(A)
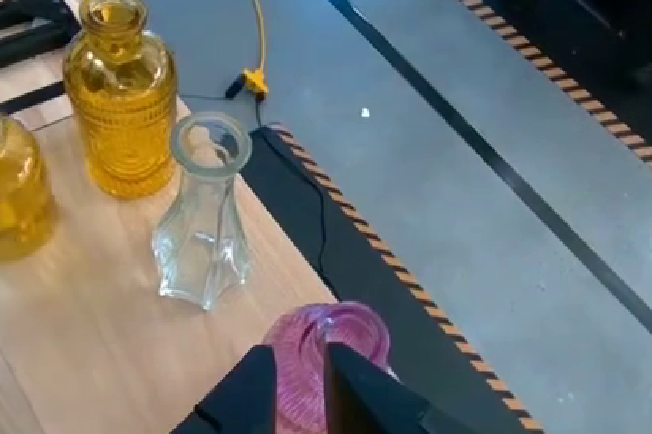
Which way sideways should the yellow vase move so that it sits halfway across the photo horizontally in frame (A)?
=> right
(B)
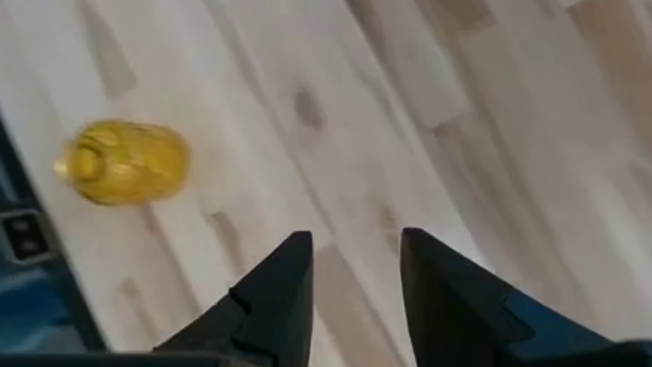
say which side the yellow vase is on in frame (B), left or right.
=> left
